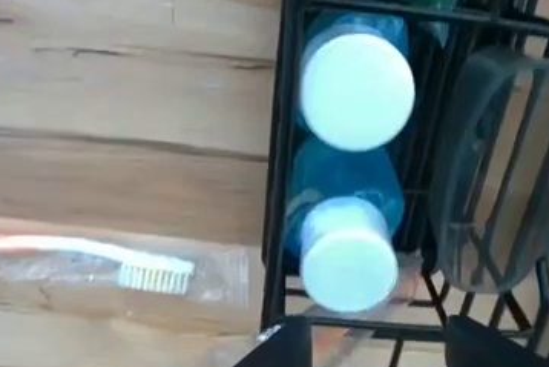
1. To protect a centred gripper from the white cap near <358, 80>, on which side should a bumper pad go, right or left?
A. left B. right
B. right
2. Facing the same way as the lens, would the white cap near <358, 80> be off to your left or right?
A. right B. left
A. right
